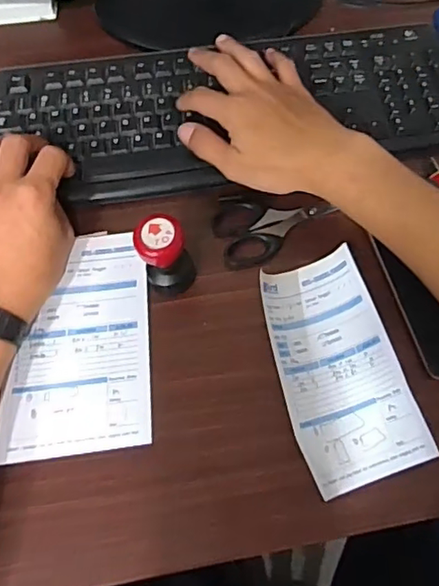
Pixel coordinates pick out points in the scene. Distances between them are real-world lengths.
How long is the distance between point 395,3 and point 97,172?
1.241ft

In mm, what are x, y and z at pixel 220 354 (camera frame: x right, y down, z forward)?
(2, 45, 429)

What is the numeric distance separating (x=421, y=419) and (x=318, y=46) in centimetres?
35.7

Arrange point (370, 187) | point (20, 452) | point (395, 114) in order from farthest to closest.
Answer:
1. point (395, 114)
2. point (20, 452)
3. point (370, 187)

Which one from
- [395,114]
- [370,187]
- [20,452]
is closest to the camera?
[370,187]

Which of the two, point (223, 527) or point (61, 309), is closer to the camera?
point (223, 527)

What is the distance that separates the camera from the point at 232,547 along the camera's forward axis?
1.274 feet

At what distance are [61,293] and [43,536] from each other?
0.17 metres

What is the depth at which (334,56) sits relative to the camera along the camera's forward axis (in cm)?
50.0

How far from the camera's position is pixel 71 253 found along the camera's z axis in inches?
17.98

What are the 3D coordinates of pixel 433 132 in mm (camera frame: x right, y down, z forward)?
(196, -146, 465)

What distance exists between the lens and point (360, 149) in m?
0.37

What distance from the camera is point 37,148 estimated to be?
1.400 ft

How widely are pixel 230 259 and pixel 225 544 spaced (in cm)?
20.1

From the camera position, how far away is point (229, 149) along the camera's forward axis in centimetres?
42.0

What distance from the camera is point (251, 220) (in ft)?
1.50

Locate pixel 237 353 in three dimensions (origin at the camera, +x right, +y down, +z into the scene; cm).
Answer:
(1.5, 4.4, 42.8)

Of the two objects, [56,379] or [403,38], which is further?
[403,38]

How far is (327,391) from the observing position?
41.2cm

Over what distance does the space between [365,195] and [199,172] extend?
0.17 metres

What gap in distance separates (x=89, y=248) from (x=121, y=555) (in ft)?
0.73

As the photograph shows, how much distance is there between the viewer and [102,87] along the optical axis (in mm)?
500

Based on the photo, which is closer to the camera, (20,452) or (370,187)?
(370,187)
